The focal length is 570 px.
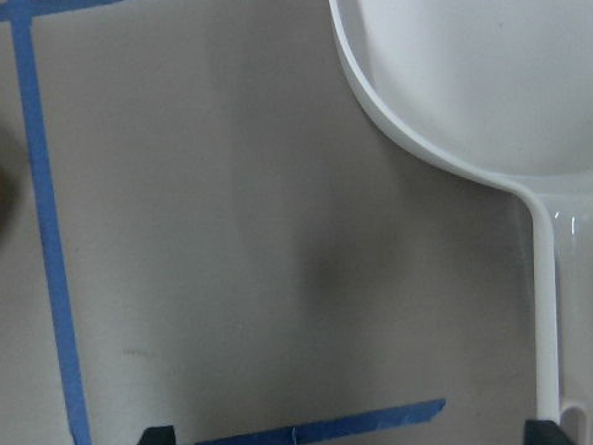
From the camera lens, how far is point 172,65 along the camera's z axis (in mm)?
296

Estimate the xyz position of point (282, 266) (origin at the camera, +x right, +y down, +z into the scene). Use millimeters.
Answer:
(-7, 22, 292)

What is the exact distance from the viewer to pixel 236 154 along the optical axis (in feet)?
0.966

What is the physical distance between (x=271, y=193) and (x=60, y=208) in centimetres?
10.9

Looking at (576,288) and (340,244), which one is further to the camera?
(340,244)

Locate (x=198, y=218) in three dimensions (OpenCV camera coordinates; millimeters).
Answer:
(-51, -2, 293)

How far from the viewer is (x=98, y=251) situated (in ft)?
0.961

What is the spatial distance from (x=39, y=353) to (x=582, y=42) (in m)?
0.322

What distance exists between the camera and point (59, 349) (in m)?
0.291

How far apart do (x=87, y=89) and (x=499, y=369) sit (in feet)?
0.840

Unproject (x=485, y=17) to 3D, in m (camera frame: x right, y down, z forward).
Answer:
(0.097, -0.105, 0.295)

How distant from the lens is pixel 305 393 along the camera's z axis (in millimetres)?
290

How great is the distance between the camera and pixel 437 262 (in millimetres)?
292

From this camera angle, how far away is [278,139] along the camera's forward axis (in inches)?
11.60

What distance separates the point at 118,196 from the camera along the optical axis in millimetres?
294

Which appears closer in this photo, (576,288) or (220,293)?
(576,288)

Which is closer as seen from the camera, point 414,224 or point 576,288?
point 576,288

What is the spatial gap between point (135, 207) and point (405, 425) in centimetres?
17.8

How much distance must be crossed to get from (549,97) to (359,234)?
0.396ft

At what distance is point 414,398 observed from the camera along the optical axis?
290 millimetres
